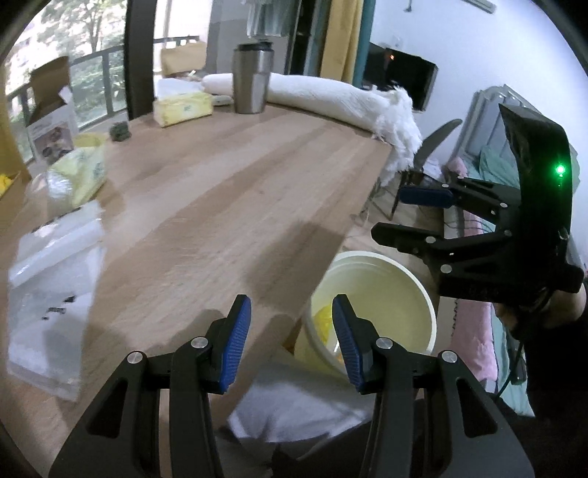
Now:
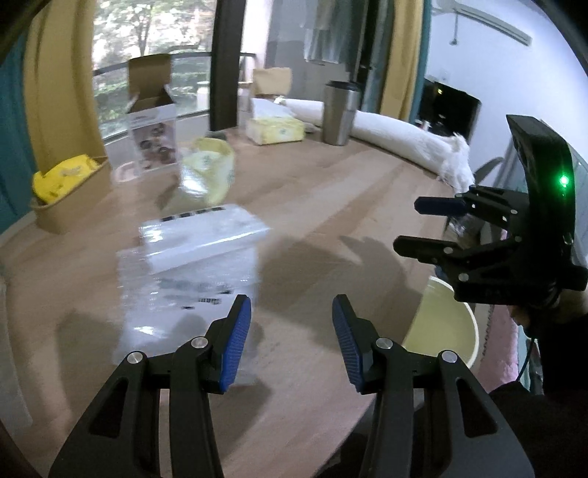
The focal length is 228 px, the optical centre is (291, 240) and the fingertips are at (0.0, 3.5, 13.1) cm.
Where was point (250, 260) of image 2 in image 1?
[91, 262]
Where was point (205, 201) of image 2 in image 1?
[69, 203]
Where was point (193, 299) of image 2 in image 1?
[47, 309]
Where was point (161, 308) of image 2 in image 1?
[26, 321]
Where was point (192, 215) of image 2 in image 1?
[54, 221]
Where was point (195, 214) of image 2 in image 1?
[56, 220]
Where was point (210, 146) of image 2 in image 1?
[86, 141]
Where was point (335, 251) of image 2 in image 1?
[191, 238]
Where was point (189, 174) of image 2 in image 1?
[55, 178]
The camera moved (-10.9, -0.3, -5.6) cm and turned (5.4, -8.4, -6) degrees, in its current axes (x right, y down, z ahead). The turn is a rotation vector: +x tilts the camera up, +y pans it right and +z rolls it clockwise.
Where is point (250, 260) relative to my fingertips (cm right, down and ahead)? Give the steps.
In image 1: (91, 262)
Lens distortion: too large to triangulate
Depth ≈ 21.6 cm
Right of the camera = (x - centre x) · depth / focal length = (250 - 291) · 21.6 / 228 = -3.9 cm
Down from the camera = (y - centre y) · depth / focal length = (260 - 240) · 21.6 / 228 = 1.9 cm
Offset = (right, down, depth) - fingertips = (-3.9, 1.9, 21.6) - (0.0, 3.5, 13.1) = (-3.9, -1.6, 8.5) cm
Between the fingers? no
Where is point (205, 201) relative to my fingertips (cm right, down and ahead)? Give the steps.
In image 1: (69, 203)
Lens distortion: too large to triangulate
Depth ≈ 24.7 cm
Right of the camera ≈ -9.9 cm
Down from the camera ≈ -4.5 cm
Offset = (right, down, depth) - fingertips = (-9.9, -4.5, 24.7) - (0.0, 3.5, 13.1) = (-9.9, -8.0, 11.6) cm
Between the fingers? no
